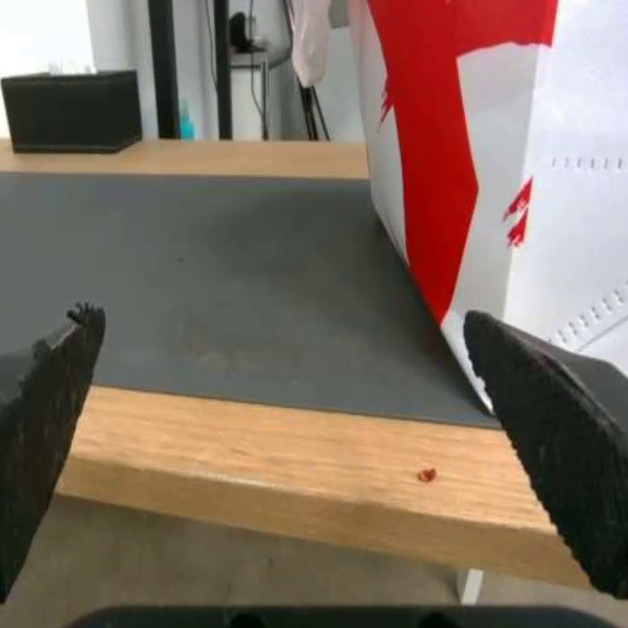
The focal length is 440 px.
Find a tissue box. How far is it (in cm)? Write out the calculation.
Pixel: (76, 113)
Endpoints: (7, 115), (139, 110)
Size in pixels = √((139 − 7)² + (115 − 110)²) = 132 px
Actual size ≈ 23.2 cm
Distance from the camera = focal length × actual size ÷ size in pixels = 440 × 23.2 ÷ 132 = 77.3 cm
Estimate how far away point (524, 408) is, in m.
0.103
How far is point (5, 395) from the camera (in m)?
0.086
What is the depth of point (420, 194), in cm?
25.5
